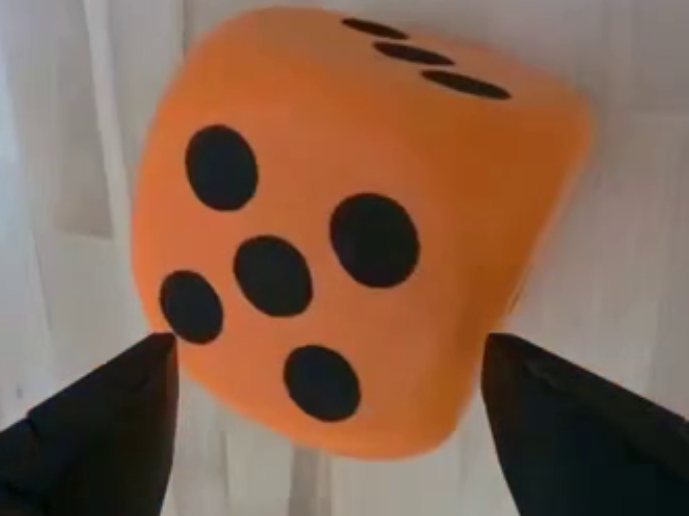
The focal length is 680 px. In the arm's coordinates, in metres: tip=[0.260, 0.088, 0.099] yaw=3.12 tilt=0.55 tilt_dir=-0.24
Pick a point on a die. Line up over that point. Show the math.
Die: at (365, 157)
Where the gripper would land: (361, 335)
Offset right in the image ~ 0.000 m
Offset up in the image ~ 0.033 m
Image right, in the arm's axes = (cos(yaw), sin(yaw)) = (cos(3.12), sin(3.12)) = (-1.000, 0.022)
Image up, in the arm's axes = (-sin(yaw), cos(yaw)) = (-0.022, -1.000)
Move = offset right * image right + offset up * image up = 0.000 * (-1.000, 0.022) + 0.033 * (-0.022, -1.000) = (-0.001, -0.033) m
Target = tip + move = (0.260, 0.088) + (-0.001, -0.033) = (0.259, 0.055) m
Distance to move = sqrt((-0.001)**2 + (-0.033)**2) = 0.033 m
Lined up to begin with (within 0.02 m)? 0.033 >= 0.02, so no
